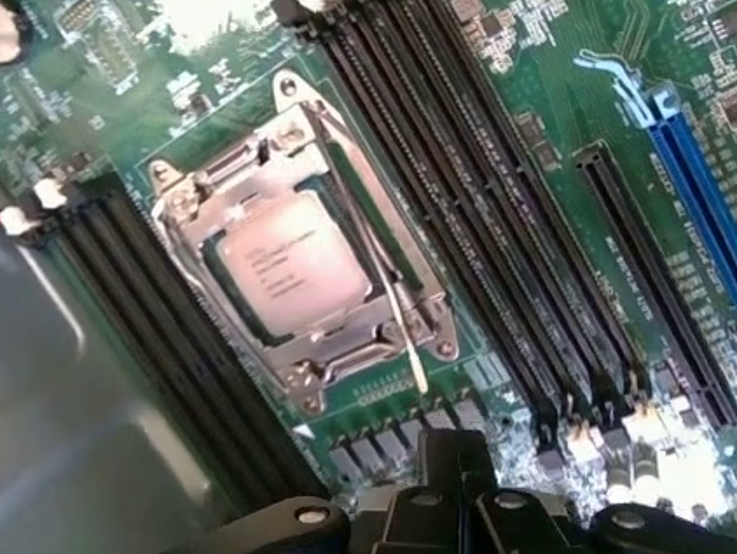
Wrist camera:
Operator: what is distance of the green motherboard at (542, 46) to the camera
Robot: I'd estimate 7.1 in.
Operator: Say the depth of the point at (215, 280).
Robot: That's 9.3 in.
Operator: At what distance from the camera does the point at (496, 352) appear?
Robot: About 8.4 in.
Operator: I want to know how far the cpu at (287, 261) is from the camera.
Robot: The cpu at (287, 261) sits about 8.7 in away.
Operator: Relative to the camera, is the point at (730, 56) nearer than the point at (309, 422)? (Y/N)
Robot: Y.
